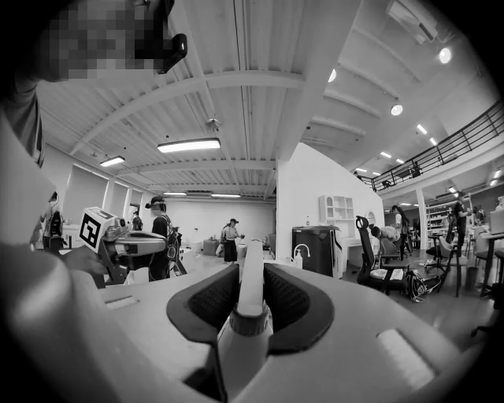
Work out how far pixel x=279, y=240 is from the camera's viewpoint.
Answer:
2.02 metres.
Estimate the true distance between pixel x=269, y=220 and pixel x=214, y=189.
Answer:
2.79 metres.
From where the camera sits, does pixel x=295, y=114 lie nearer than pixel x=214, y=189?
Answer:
Yes.
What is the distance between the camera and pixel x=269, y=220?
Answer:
5.48 metres.
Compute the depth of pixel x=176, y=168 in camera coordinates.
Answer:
2.83 metres.
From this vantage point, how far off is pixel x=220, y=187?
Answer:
4.54 metres.
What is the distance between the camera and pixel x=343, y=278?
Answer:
1.85 metres.
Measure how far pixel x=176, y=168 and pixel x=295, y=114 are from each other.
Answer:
3.03 metres.
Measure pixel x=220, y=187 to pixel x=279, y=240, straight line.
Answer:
3.29 metres.
